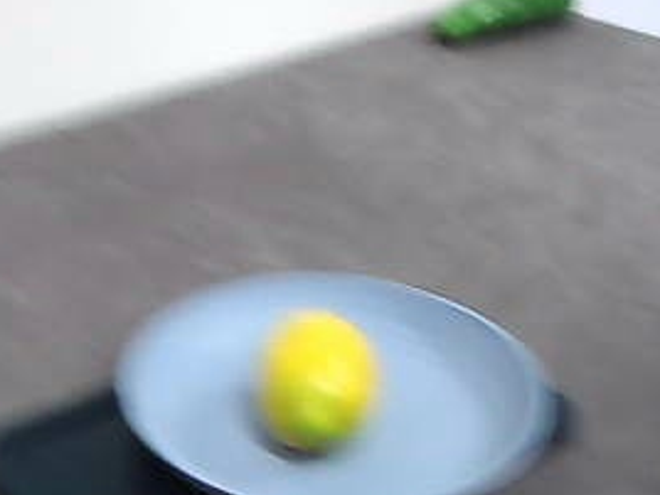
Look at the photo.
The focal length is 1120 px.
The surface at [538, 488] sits 21 in from the camera.
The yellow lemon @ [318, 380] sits 20 in from the camera.
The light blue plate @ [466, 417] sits 22 in from the camera.
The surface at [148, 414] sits 21 in from the camera.
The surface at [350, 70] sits 42 in from the camera.
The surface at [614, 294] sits 28 in from the camera.
